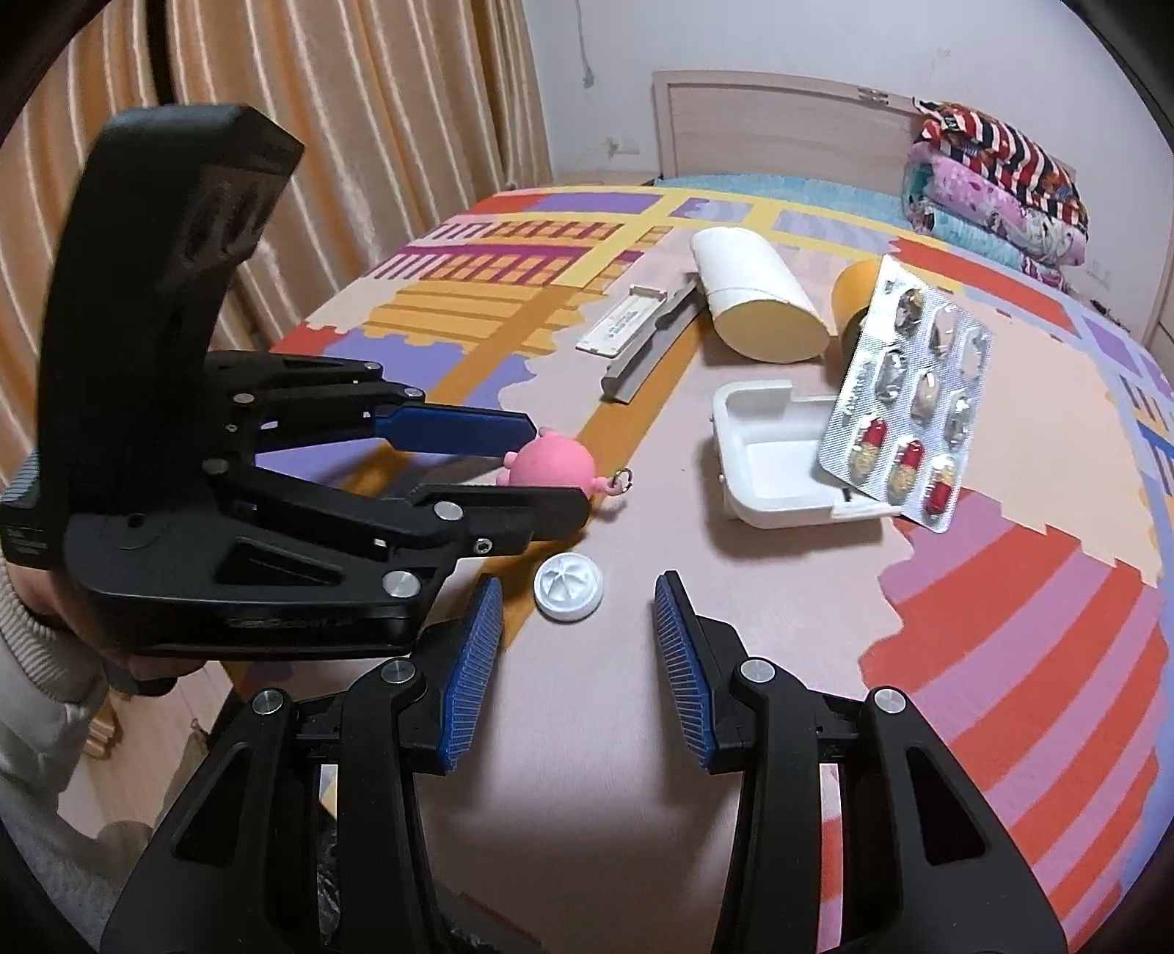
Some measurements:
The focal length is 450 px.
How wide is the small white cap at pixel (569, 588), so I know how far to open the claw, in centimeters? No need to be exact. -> 2 centimeters, roughly.
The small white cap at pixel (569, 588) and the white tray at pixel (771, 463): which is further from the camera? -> That's the white tray.
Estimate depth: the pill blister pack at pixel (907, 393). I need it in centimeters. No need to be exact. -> I'd estimate 13 centimeters.
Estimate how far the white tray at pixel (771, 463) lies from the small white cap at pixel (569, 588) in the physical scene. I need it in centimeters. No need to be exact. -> Around 8 centimeters, point to point.
